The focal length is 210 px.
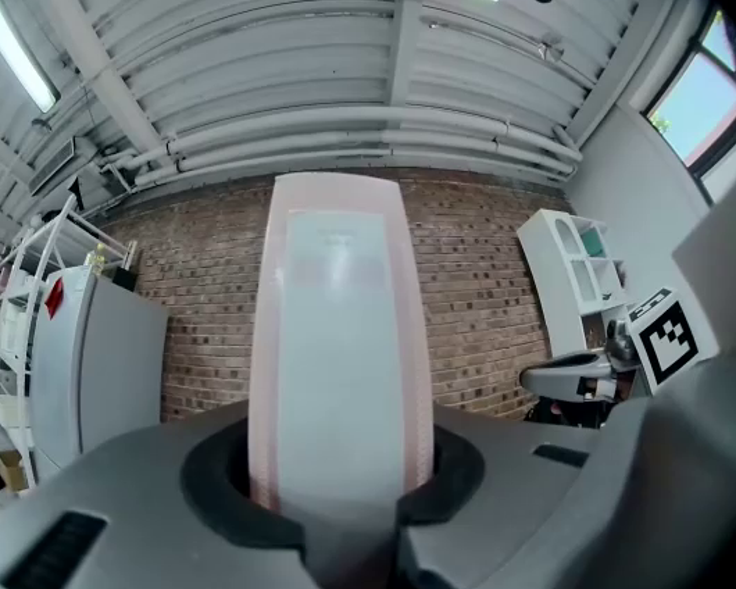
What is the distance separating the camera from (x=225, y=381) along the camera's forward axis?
889mm

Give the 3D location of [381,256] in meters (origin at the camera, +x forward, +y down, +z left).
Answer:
(0.081, -0.015, -0.005)

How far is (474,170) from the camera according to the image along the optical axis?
158.8cm

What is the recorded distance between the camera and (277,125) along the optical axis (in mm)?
986

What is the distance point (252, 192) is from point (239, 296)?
815mm

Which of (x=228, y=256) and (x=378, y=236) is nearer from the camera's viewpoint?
(x=378, y=236)

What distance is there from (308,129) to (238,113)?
0.640 metres

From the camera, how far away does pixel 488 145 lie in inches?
51.50

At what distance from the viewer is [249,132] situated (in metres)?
0.990

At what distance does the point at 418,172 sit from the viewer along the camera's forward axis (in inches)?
59.26

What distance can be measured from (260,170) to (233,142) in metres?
0.309

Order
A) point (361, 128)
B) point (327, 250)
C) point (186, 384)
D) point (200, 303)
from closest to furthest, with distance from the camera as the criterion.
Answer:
point (327, 250) < point (186, 384) < point (200, 303) < point (361, 128)

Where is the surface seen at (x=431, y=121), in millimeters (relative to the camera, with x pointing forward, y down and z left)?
(1148, -1142, -457)

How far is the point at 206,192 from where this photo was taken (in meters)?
1.251

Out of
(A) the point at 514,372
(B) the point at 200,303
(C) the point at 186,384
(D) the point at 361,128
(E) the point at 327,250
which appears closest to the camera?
(E) the point at 327,250

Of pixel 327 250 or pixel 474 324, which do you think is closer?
pixel 327 250

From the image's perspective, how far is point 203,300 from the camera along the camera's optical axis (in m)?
1.000

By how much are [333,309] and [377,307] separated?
16 mm

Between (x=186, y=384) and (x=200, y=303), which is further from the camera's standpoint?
(x=200, y=303)

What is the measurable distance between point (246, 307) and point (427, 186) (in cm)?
148.8

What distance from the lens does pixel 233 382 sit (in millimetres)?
895

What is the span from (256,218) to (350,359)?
4.761 feet

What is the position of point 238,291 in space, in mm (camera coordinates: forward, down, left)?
(1048, -16, 733)
